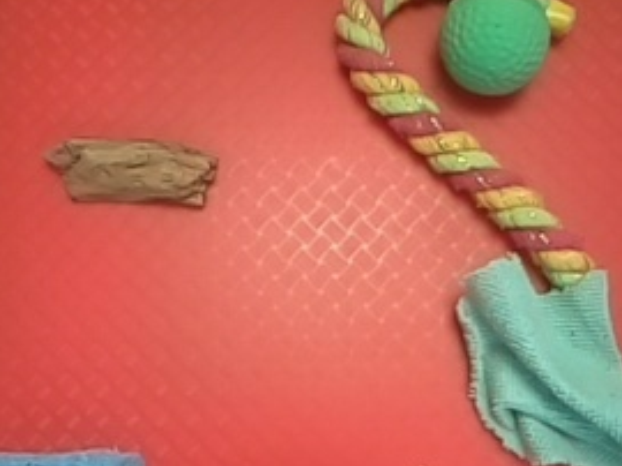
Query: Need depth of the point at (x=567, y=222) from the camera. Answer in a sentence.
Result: The distance between the lens and the point at (x=567, y=222) is 30.0 cm.
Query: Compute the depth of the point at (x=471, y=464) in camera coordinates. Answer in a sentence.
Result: Seen from the camera, the point at (x=471, y=464) lies at a depth of 27.9 cm.
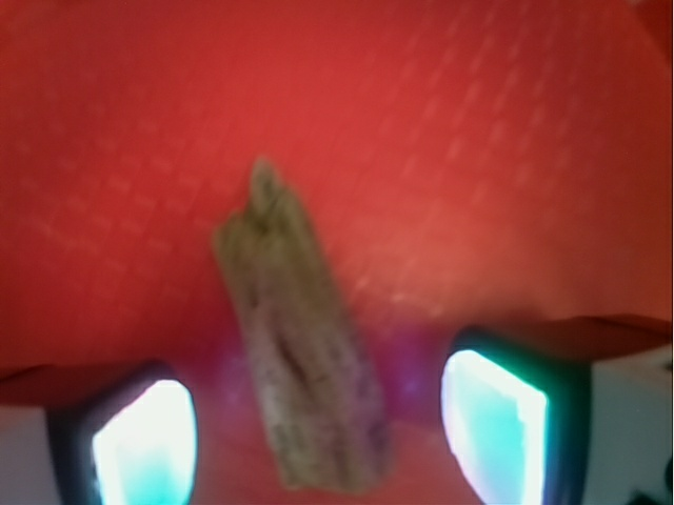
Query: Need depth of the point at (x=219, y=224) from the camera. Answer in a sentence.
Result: The distance between the lens and the point at (x=219, y=224) is 7.8 cm.
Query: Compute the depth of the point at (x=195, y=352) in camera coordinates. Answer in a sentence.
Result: Seen from the camera, the point at (x=195, y=352) lies at a depth of 7.4 cm.
